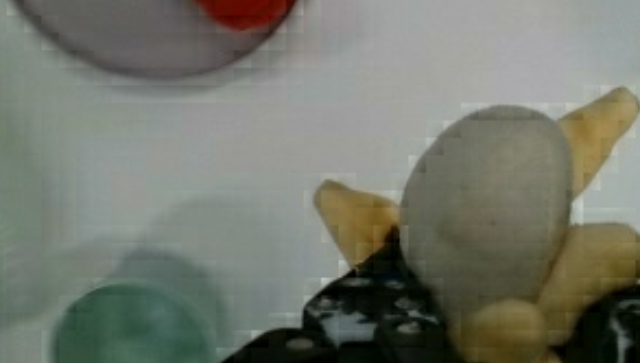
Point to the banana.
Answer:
(523, 254)

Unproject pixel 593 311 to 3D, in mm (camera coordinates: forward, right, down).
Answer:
(135, 55, 26)

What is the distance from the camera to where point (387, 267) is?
15.3 centimetres

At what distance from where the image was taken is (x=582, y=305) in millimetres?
139

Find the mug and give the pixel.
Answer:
[129, 353]

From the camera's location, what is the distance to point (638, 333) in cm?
11.8

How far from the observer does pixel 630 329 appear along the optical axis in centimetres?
12.0

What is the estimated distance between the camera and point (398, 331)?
0.367 feet

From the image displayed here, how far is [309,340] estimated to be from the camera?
0.360 feet

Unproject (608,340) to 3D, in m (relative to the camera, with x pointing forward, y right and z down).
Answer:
(0.127, 0.054, 0.030)

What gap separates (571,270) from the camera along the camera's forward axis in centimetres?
14.6

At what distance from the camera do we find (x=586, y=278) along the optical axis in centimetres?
14.1
